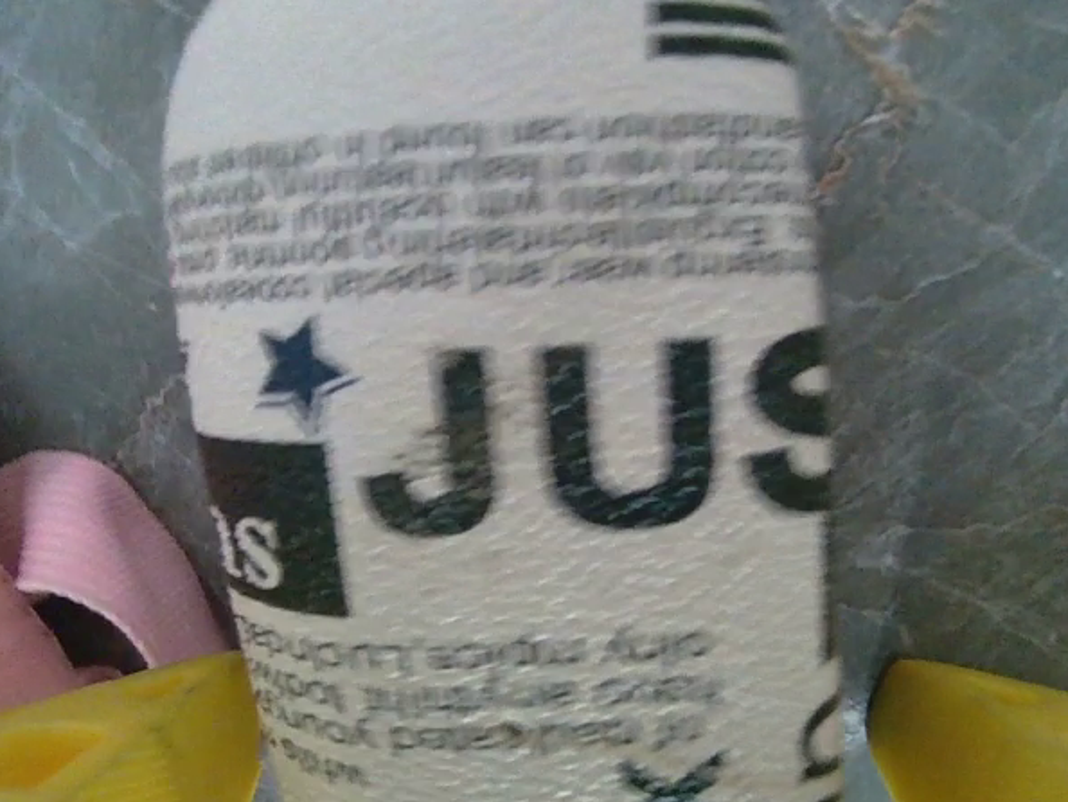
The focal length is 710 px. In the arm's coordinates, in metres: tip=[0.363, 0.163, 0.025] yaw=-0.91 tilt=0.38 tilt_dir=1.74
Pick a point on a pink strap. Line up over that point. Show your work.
Pink strap: pixel (96, 540)
Spot straight below the gripper: (581, 690)
Gap right in the picture ~ -0.075 m
Gap up in the picture ~ 0.014 m
Picture right, in the arm's axes = (cos(yaw), sin(yaw)) = (cos(-0.91), sin(-0.91)) = (0.614, -0.790)
Picture up, in the arm's axes = (-sin(yaw), cos(yaw)) = (0.790, 0.614)
Move = gap right * picture right + gap up * picture up = -0.075 * (0.614, -0.790) + 0.014 * (0.790, 0.614) = (-0.035, 0.068) m
New position = tip + move = (0.363, 0.163) + (-0.035, 0.068) = (0.328, 0.231) m
Length of the move = sqrt((-0.035)**2 + 0.068**2) = 0.076 m
Already lined up (within 0.02 m)? 0.076 >= 0.02, so no
